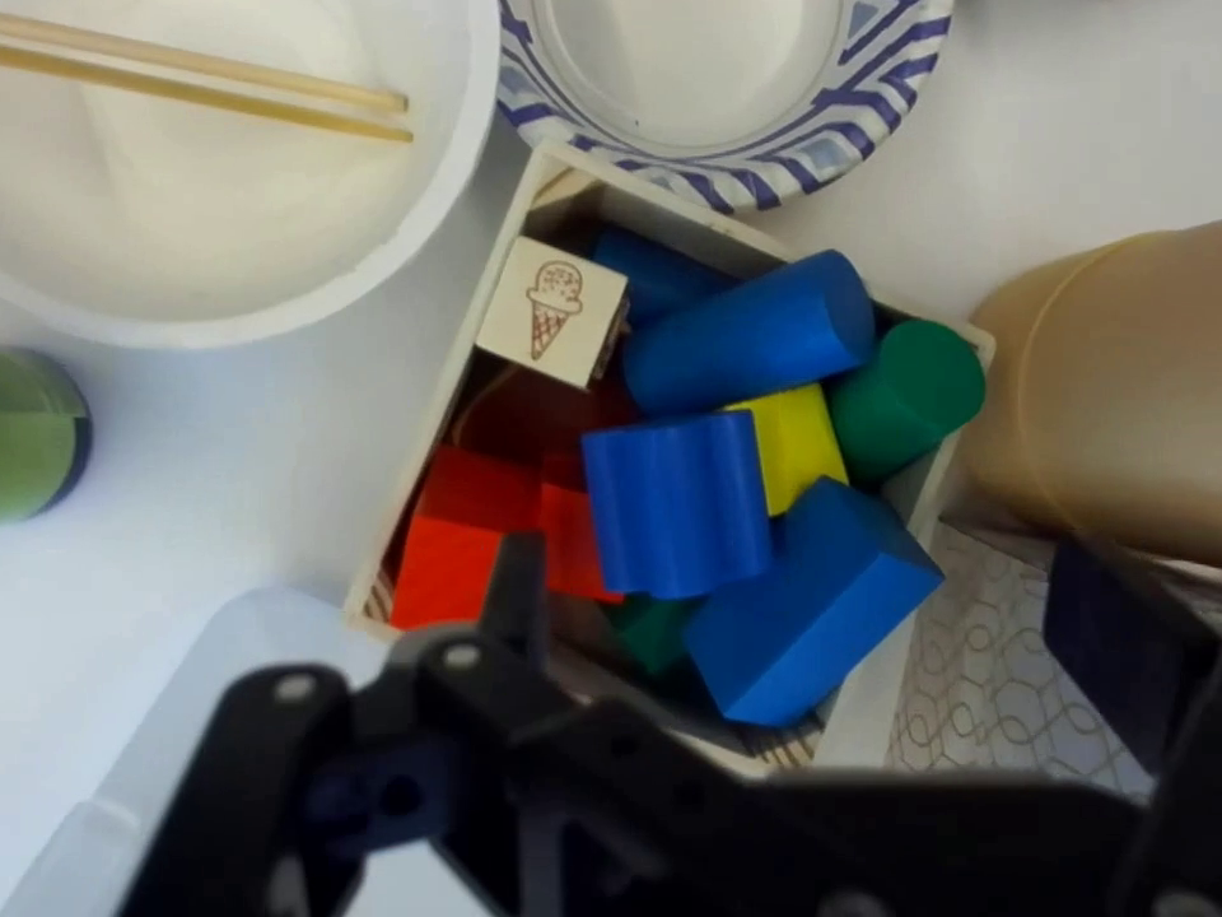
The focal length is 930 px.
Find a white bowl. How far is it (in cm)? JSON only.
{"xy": [178, 224], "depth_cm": 27.0}
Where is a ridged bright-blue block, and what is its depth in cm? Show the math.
Pixel: (676, 479)
Opposite edges: (665, 422), (693, 596)
Apparent span = √((693 - 665)² + (596 - 422)²) = 176 px
Real span ≈ 4.4 cm
Depth = focal length · real span / apparent span = 930 · 4.4 / 176 = 23.3 cm
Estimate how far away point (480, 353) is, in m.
0.263
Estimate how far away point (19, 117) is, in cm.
24.9
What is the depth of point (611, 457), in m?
0.235
